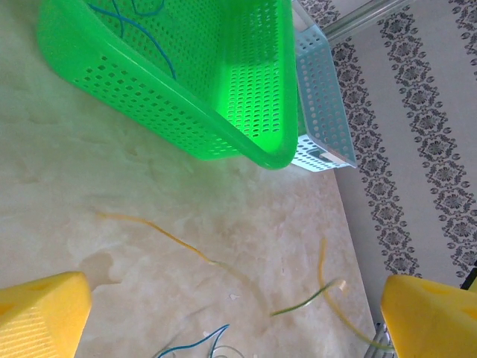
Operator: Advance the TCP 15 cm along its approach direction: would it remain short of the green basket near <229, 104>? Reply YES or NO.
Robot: YES
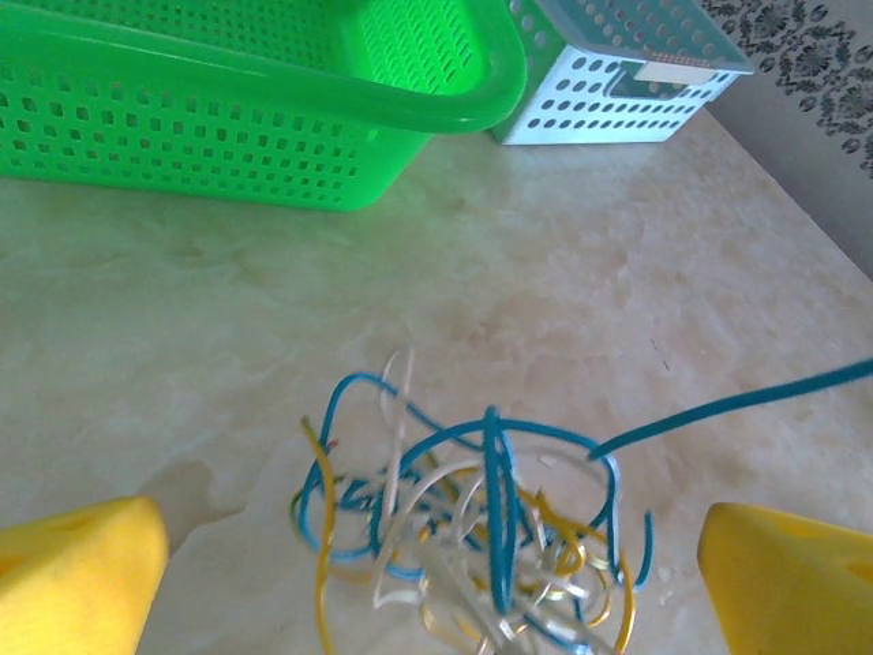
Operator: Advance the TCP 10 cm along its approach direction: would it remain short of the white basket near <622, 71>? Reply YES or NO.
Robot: YES
